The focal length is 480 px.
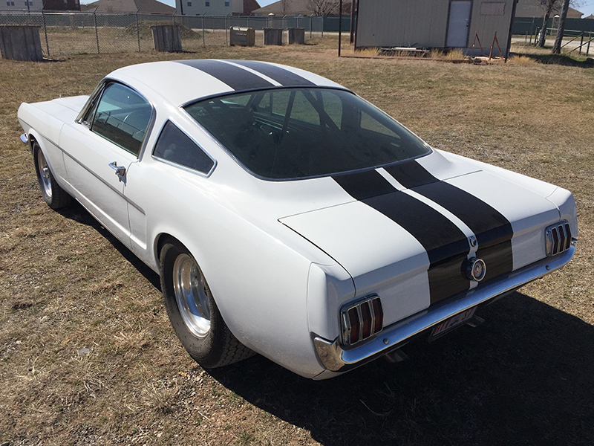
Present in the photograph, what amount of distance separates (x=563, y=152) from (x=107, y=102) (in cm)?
650

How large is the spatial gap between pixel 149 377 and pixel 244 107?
1.65m

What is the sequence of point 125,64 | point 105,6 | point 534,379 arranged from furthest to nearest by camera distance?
point 105,6 > point 125,64 > point 534,379

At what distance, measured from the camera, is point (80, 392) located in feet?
8.19

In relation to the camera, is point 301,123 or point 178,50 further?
point 178,50

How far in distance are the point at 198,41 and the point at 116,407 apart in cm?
2938

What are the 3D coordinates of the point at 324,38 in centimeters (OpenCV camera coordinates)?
(196, -1334, 3481)

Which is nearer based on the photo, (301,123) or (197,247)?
(197,247)

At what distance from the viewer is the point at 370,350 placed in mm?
1915

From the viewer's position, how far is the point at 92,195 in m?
3.56

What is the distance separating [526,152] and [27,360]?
6835 mm

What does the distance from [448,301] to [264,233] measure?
882 millimetres

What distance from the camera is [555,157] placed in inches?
273

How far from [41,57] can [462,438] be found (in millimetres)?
18246

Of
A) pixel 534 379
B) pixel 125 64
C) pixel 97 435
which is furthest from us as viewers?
pixel 125 64

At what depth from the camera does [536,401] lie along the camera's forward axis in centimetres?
250

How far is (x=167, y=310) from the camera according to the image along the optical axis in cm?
287

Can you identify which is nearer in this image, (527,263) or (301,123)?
(527,263)

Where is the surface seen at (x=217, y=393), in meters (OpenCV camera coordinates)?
(-0.41, 0.89, 2.51)

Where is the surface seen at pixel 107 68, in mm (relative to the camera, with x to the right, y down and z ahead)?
(-5992, -4890, 15211)

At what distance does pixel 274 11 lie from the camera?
7250 centimetres

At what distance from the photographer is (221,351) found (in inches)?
95.3

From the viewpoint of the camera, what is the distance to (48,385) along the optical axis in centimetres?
254
